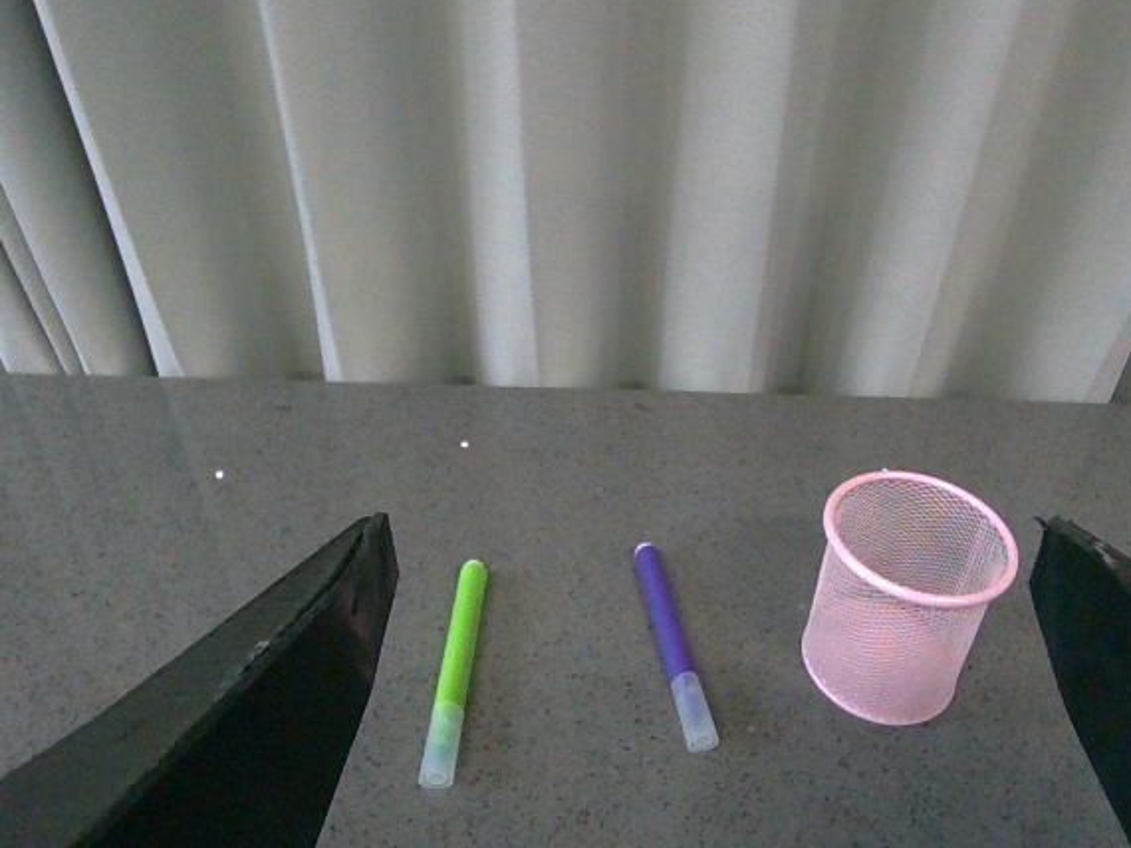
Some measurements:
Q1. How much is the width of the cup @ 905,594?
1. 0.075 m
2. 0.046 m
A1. 1

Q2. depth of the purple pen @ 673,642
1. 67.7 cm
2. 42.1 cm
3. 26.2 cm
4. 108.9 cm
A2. 2

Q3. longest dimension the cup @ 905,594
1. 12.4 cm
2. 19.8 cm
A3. 1

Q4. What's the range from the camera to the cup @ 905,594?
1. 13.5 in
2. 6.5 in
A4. 1

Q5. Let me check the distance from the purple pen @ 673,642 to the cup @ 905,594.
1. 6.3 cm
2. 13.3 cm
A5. 2

